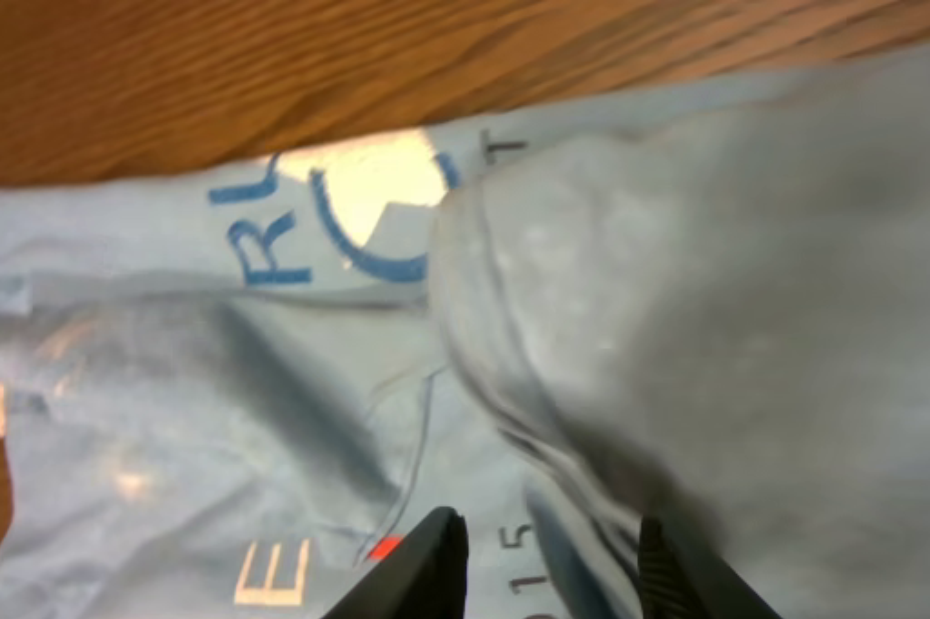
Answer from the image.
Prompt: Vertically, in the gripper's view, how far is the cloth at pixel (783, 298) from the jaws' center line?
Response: 1.0 centimetres up.

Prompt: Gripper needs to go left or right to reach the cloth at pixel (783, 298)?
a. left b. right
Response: b

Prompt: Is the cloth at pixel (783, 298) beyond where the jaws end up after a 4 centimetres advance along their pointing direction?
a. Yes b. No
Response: a

